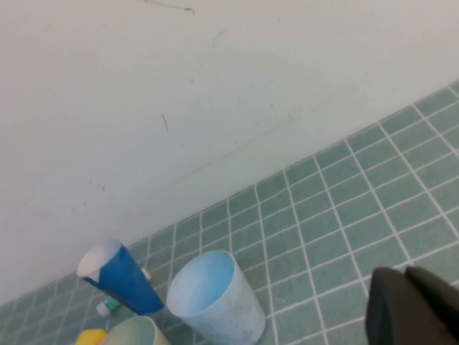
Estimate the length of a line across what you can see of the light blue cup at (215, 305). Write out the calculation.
Real size ≈ 7.0 cm
Endpoints: (185, 323), (249, 286)
Apparent size = √((249 − 185)² + (323 − 286)²) = 74 px
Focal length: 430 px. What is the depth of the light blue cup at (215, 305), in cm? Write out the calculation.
Depth = focal length × real size / apparent size = 430 × 7.0 / 74 = 40.7 cm
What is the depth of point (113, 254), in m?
0.444
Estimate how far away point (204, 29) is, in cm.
50.9
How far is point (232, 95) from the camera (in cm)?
55.5
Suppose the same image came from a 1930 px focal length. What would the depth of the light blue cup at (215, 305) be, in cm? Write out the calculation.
Depth = focal length × real size / apparent size = 1930 × 7.0 / 74 = 182.6 cm
